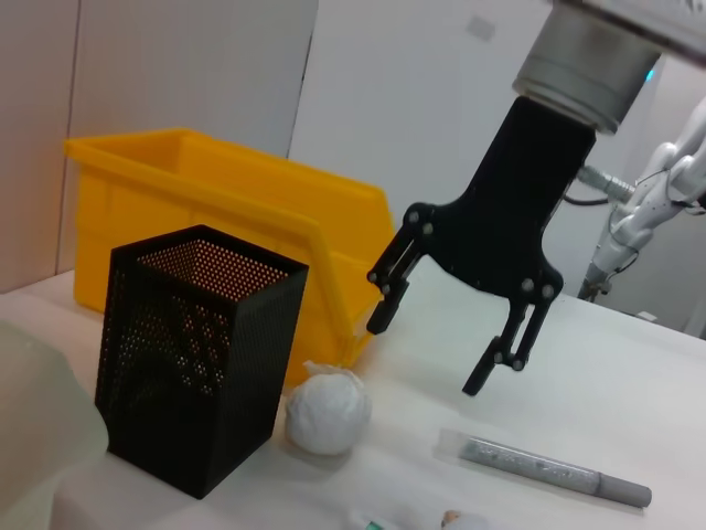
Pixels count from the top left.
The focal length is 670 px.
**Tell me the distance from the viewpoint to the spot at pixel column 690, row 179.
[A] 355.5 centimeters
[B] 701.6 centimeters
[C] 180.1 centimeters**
C

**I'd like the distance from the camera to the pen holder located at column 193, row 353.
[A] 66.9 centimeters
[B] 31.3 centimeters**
B

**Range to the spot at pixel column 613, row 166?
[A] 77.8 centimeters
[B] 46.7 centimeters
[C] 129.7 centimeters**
A

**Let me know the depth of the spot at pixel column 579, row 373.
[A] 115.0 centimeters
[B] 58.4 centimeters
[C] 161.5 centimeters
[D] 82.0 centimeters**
B

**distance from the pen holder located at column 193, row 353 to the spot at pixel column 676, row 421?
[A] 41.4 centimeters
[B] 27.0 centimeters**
A

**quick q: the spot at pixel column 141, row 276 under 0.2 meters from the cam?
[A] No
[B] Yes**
A

